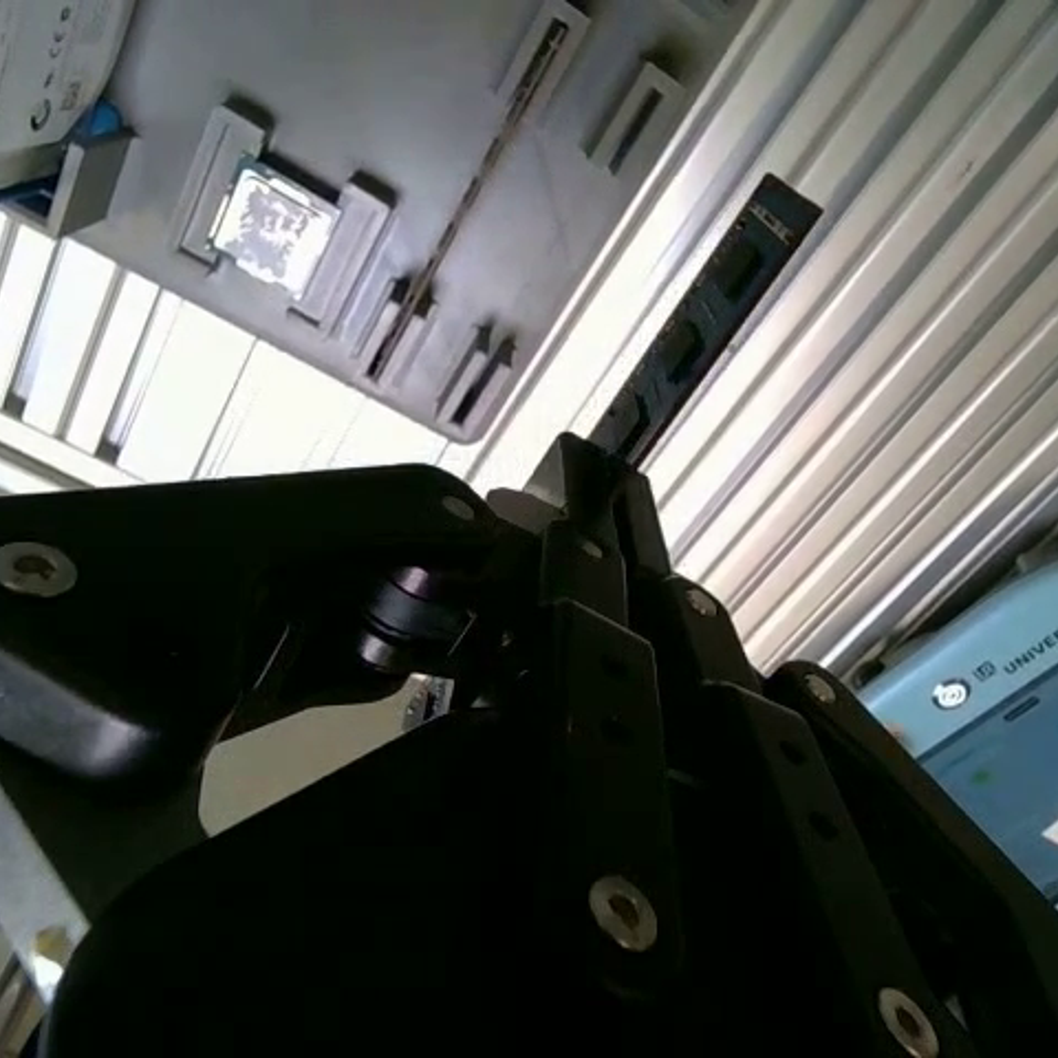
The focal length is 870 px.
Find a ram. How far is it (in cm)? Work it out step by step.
Location: (704, 320)
Endpoints: (617, 453), (794, 192)
Apparent span = √((794 − 617)² + (453 − 192)²) = 315 px
Physical span ≈ 5.1 cm
Distance = focal length × physical span / apparent span = 870 × 5.1 / 315 = 14.1 cm
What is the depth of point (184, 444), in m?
0.367
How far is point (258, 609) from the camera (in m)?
0.085
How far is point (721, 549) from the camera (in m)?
0.396
